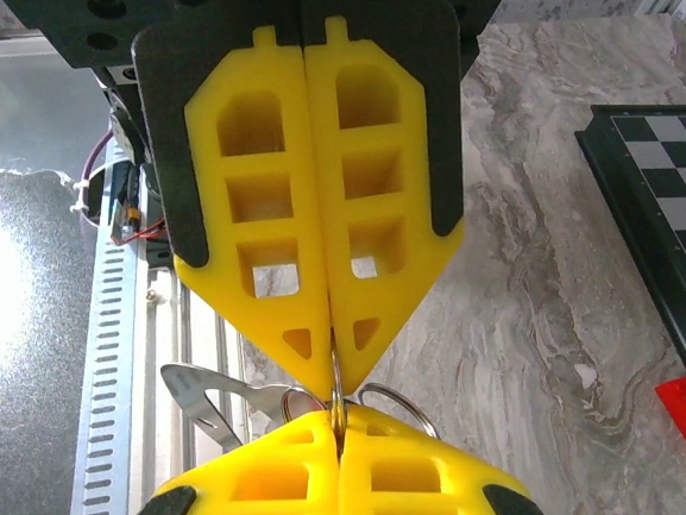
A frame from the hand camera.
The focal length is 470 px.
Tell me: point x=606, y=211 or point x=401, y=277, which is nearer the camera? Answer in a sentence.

When point x=606, y=211 and point x=401, y=277 are compared by distance to the camera, the closer is point x=401, y=277.

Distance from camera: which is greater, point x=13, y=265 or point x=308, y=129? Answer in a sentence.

Comparing point x=13, y=265 with point x=308, y=129, the object at greater depth is point x=13, y=265.

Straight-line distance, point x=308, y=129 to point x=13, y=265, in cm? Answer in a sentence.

The real-world distance between point x=308, y=129 and point x=13, y=265 is approximately 46.6 cm.

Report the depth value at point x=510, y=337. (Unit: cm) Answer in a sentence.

In camera coordinates, point x=510, y=337 has a depth of 42.0 cm.

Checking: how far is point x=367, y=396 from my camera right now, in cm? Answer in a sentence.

From where the picture was taken, point x=367, y=396 is about 38.3 cm away.

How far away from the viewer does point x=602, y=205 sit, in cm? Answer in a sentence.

Point x=602, y=205 lies at roughly 51.2 cm from the camera.

